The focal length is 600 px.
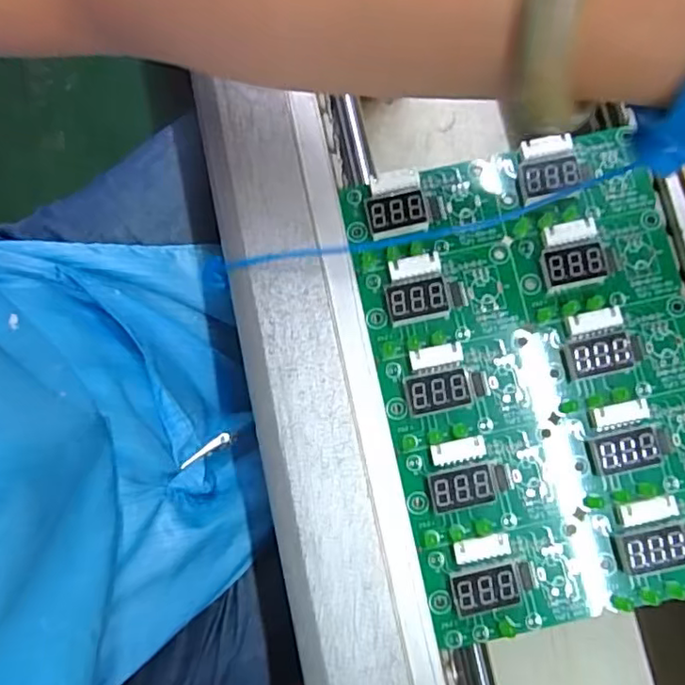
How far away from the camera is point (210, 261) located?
1.477ft

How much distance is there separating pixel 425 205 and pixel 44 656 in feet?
0.757

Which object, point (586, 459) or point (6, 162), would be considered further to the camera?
point (6, 162)

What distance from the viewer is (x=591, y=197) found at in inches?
9.34

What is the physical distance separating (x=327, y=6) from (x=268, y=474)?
0.151m

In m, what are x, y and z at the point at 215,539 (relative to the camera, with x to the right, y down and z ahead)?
(-0.073, 0.116, 0.352)

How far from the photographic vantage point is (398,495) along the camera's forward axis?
213 mm

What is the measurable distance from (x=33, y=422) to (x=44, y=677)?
0.098m

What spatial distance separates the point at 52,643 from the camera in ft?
0.795

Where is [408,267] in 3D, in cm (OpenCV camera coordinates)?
(2.6, -2.9, 23.4)

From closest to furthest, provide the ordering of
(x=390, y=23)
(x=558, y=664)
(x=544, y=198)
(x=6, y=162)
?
(x=390, y=23), (x=544, y=198), (x=558, y=664), (x=6, y=162)

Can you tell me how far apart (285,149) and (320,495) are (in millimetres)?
135

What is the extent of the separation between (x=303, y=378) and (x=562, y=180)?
0.128 m

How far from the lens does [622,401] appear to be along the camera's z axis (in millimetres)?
216

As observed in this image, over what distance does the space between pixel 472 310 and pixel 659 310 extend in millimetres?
73

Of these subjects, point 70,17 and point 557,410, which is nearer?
point 70,17

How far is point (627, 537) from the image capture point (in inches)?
7.98

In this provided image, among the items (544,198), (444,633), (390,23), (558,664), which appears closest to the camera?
(390,23)

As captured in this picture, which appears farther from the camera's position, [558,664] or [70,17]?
[558,664]

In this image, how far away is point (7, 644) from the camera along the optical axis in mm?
222

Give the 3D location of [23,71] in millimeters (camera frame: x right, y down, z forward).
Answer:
(-606, -517, 1254)

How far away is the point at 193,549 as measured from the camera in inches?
13.52

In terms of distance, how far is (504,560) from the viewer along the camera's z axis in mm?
207
